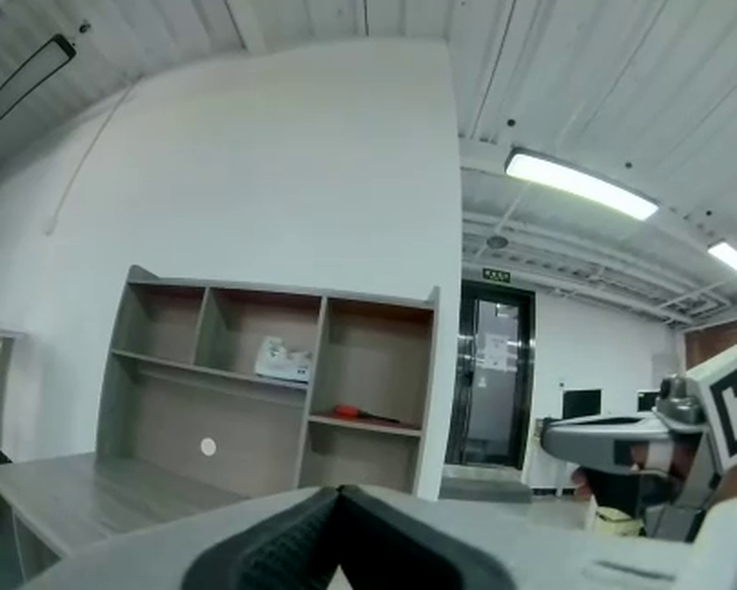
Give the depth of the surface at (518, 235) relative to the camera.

2.664 m.

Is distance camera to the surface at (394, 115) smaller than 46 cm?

No.

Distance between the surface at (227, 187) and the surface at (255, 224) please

0.217 m.

